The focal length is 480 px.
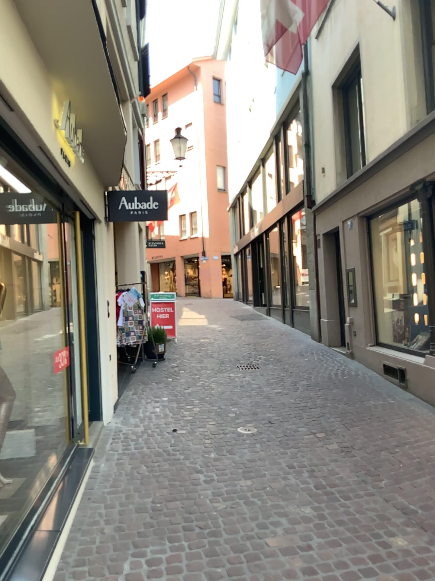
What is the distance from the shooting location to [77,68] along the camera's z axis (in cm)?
288

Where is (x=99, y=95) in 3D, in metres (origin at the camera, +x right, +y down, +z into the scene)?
(-0.82, -1.33, 3.31)

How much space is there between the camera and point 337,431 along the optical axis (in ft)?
16.3

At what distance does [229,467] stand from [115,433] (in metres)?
1.40

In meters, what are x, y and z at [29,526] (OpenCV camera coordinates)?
(-1.07, 1.35, 2.74)

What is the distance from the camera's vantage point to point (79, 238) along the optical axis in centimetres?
463

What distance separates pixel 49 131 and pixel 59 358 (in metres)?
1.75

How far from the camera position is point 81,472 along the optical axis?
3930 mm

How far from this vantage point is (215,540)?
2996 mm

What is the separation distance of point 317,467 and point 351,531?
0.99m

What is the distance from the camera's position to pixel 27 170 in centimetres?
329

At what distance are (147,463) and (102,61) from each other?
315 centimetres

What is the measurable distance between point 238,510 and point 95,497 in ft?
3.49

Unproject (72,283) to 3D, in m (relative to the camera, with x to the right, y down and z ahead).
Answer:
(-1.35, -0.05, 4.47)

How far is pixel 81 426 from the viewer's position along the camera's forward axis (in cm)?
440

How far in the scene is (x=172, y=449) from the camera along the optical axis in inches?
177

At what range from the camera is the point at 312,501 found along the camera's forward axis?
11.5 ft
